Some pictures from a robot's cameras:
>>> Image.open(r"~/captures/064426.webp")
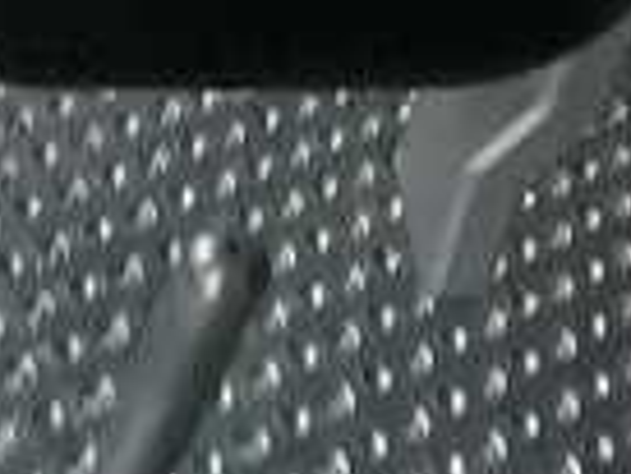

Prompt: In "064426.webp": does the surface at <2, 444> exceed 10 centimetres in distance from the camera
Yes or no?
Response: Yes.

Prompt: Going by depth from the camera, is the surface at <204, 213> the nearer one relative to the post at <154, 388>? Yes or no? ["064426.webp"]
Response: No.

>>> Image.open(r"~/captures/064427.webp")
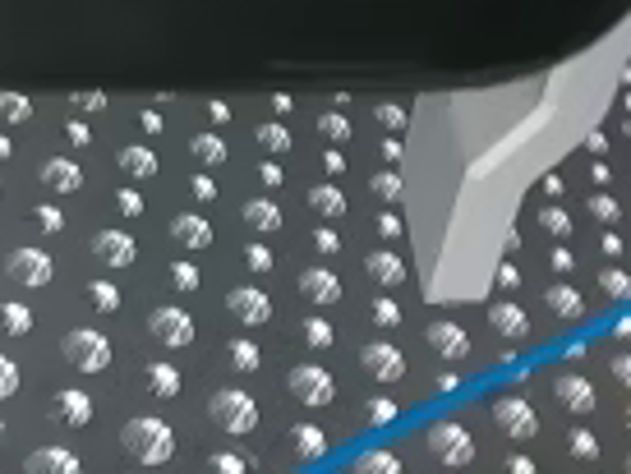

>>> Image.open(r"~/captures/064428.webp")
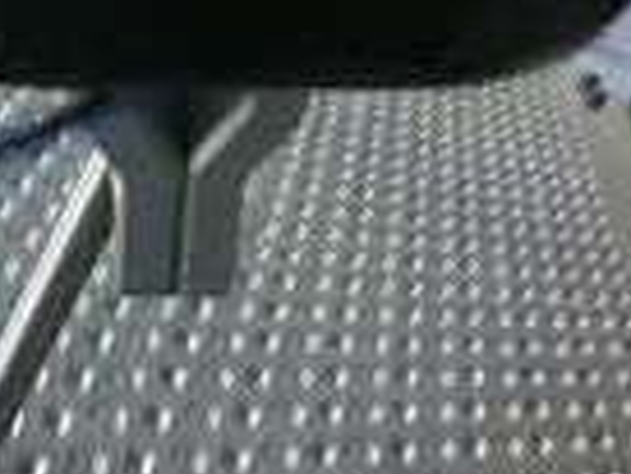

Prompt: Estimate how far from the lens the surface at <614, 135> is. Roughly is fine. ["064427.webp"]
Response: 39 centimetres.

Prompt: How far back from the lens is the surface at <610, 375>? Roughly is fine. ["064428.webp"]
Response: 47 centimetres.

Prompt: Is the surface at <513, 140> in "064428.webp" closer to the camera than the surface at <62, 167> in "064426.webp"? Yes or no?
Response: No.

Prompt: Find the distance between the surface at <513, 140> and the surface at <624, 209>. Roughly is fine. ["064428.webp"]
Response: 6 centimetres.

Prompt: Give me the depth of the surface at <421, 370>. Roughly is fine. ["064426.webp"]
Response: 39 centimetres.

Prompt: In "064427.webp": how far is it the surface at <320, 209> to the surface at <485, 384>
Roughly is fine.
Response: 5 centimetres.

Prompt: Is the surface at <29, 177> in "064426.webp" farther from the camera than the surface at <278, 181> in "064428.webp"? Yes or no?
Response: No.

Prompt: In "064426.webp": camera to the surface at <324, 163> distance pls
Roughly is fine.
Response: 42 centimetres.

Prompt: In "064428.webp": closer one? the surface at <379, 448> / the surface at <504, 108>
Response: The surface at <379, 448>.

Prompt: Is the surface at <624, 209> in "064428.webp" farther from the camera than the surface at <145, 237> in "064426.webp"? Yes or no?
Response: Yes.

